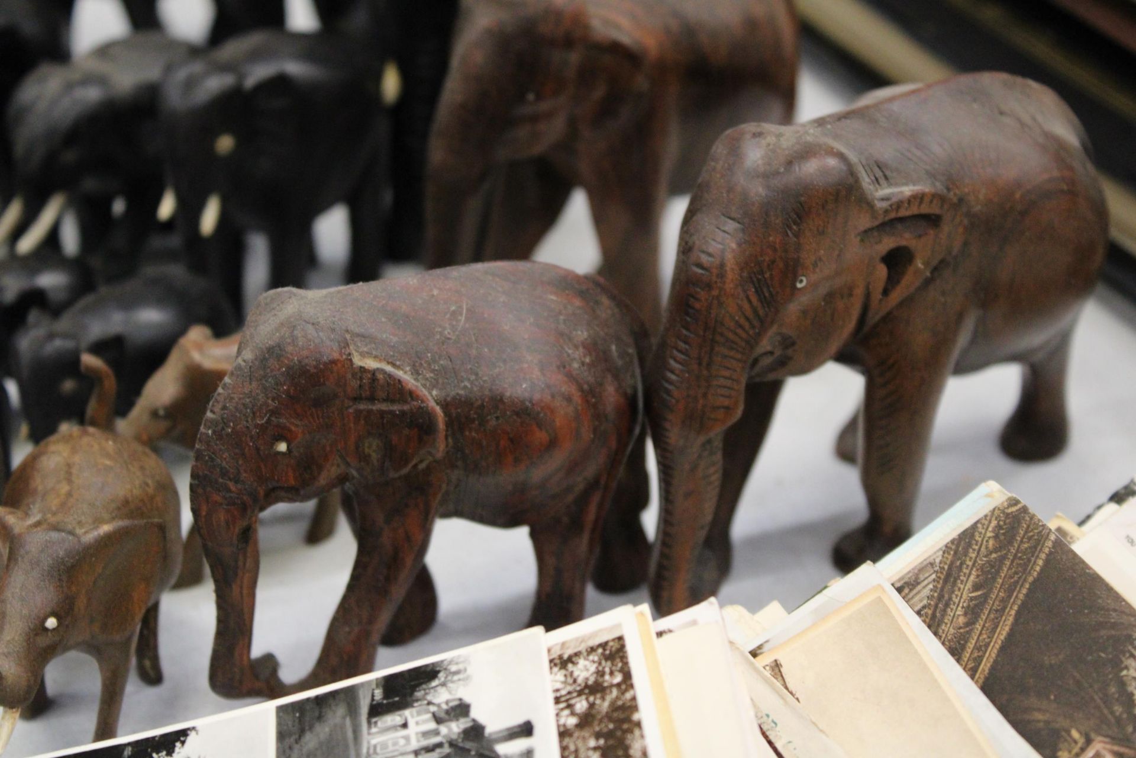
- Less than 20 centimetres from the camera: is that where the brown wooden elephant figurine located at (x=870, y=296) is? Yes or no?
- no
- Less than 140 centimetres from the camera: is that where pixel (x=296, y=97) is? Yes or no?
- yes
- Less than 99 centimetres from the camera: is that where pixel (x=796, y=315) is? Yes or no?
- yes
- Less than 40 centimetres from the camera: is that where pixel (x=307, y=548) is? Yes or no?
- no
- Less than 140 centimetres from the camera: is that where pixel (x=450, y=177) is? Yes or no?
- yes
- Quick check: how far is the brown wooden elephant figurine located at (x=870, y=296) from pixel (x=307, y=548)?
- 19.4 centimetres
